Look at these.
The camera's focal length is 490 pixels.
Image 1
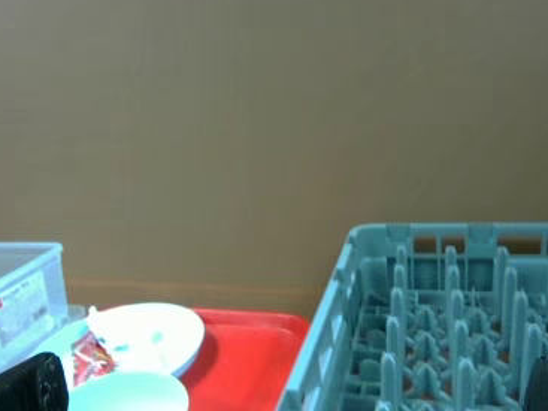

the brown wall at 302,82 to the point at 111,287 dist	417 millimeters
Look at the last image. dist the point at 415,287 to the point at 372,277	55 millimeters
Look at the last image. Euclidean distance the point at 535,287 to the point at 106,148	587 millimeters
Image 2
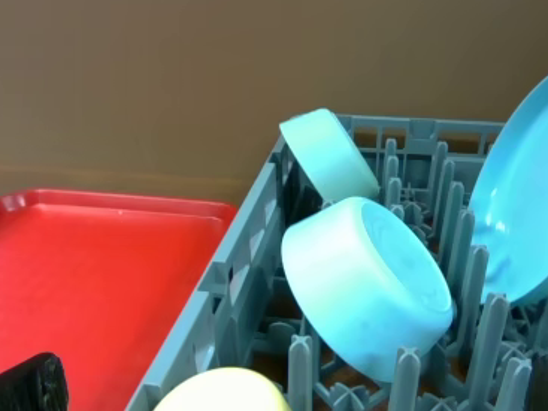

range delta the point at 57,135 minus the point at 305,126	244 millimeters
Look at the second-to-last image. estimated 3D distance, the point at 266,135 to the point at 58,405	549 millimeters
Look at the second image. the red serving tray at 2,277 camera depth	453 millimeters
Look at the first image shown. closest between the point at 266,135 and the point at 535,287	The point at 535,287
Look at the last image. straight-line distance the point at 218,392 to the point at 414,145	432 millimeters
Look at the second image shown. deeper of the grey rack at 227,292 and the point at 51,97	The point at 51,97
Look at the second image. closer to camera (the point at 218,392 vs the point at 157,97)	The point at 218,392
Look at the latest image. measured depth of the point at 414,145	555 millimeters
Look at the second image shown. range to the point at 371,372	266 millimeters
